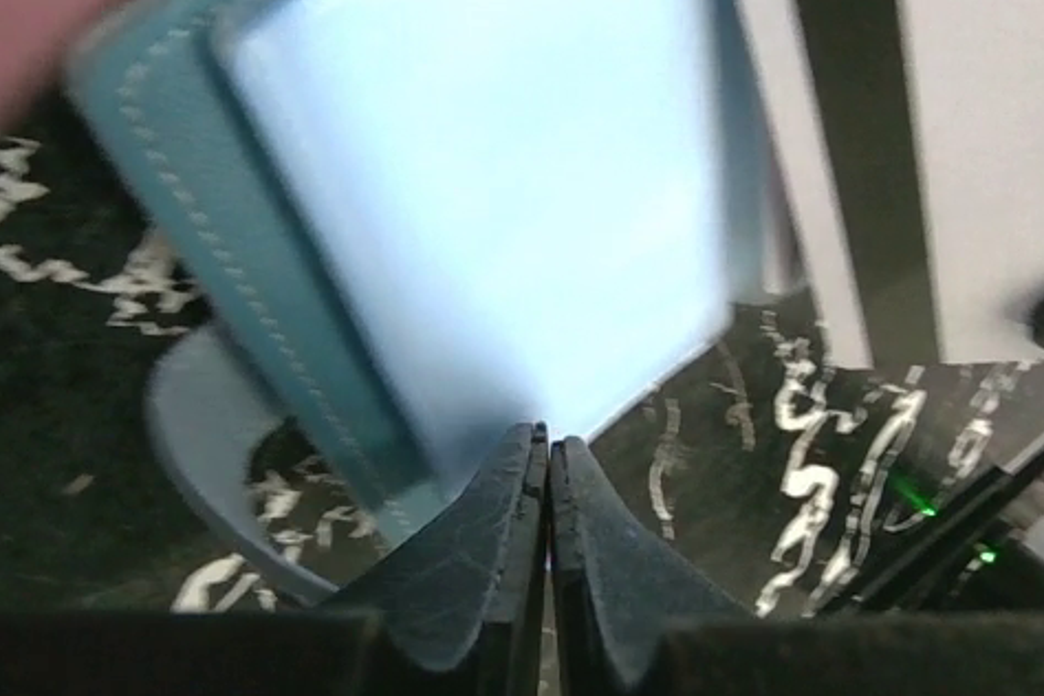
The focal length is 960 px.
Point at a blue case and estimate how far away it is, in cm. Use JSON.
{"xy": [430, 318], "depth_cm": 12.3}
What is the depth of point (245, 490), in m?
0.135
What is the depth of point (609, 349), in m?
0.154
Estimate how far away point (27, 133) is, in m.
0.091
